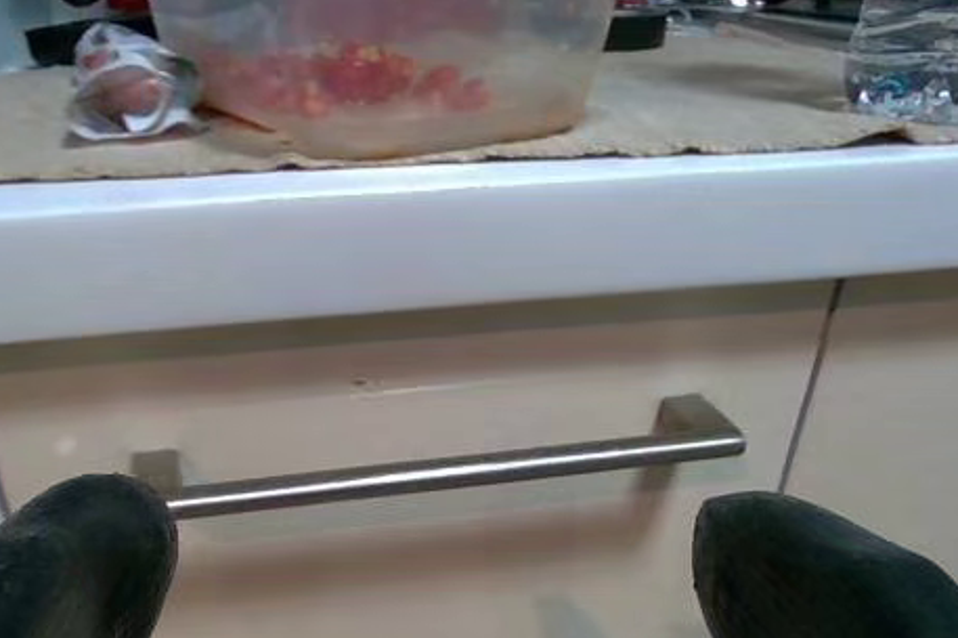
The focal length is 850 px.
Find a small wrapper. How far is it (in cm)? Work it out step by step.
Position in the image: (137, 89)
Edges: (76, 81), (198, 81)
Span in the image = 198 - 76 = 122 px
True span ≈ 3.9 cm
Distance = focal length × true span / span in the image = 850 × 3.9 / 122 = 27.2 cm
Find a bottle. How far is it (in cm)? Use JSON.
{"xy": [933, 51], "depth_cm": 26.9}
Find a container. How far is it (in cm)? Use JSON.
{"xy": [365, 47], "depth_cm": 22.6}
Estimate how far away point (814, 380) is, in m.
0.295
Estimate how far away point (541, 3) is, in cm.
23.4
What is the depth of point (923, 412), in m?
0.310
